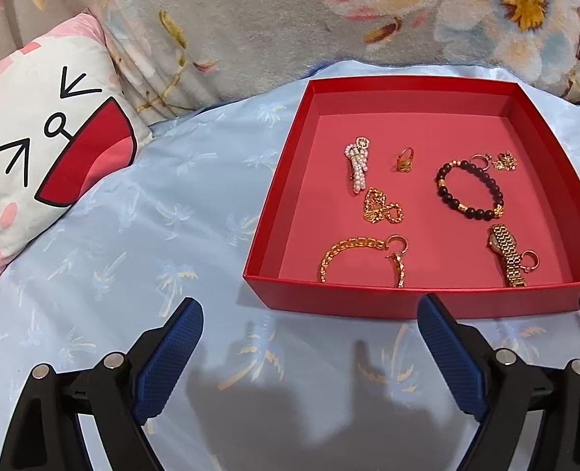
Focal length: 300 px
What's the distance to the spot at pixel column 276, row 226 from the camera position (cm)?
21 centimeters

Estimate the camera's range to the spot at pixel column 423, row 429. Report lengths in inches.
5 inches

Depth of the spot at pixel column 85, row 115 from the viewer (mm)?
328 millimeters

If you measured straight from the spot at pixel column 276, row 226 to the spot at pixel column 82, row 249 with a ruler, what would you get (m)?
0.25 meters

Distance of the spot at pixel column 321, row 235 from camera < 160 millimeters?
Nope

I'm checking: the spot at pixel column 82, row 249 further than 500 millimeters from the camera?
Nope

